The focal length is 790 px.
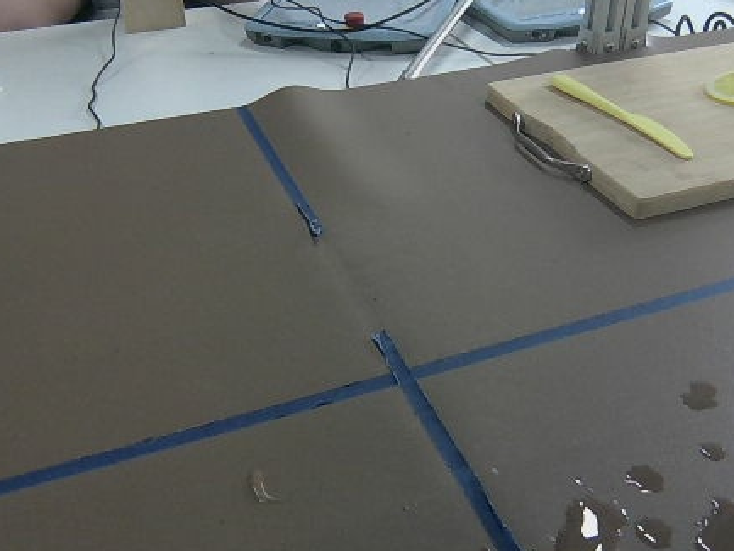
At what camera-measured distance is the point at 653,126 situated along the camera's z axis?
2.056 feet

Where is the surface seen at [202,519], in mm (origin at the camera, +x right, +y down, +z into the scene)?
(-73, 109, 354)

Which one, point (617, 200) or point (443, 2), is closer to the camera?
point (617, 200)

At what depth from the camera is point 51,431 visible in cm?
40.2

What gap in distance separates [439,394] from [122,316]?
0.654 feet

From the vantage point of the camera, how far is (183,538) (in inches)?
13.64

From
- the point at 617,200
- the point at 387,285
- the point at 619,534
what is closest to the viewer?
the point at 619,534

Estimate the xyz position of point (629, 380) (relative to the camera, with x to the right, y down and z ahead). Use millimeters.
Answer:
(141, 56, 418)

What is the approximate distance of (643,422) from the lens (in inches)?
15.44

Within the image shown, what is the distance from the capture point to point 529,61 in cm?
79.7

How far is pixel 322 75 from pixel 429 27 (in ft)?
0.58

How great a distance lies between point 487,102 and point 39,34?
83.5 cm

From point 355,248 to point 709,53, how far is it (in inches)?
18.35

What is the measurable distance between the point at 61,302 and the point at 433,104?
0.38 m

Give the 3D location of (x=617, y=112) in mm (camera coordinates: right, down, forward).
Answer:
(208, -135, 648)

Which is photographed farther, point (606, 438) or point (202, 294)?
point (202, 294)

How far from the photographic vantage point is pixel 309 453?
0.38 m

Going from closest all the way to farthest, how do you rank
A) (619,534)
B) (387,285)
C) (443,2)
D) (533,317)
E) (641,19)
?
(619,534) → (533,317) → (387,285) → (641,19) → (443,2)

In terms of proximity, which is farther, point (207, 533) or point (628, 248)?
point (628, 248)

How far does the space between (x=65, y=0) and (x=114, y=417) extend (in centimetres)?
116.4

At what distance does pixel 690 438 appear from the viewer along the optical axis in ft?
1.25

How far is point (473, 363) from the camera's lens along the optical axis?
432mm

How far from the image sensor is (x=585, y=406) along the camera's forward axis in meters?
0.40
